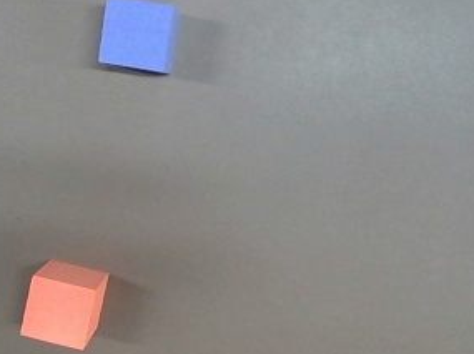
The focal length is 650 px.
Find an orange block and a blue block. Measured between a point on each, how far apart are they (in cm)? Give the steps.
Orange block: at (67, 293), depth: about 59.9 cm
Blue block: at (140, 27), depth: about 56.8 cm
Difference across the image: about 25.2 cm
Depth difference = 59.9 - 56.8 = 3.1 cm
Straight-line distance = sqrt(difference across the image^2 + depth difference^2) = sqrt(25.2^2 + 3.1^2) = 25.4 cm
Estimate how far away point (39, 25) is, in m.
0.628
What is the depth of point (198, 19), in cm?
62.0
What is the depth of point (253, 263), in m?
0.647
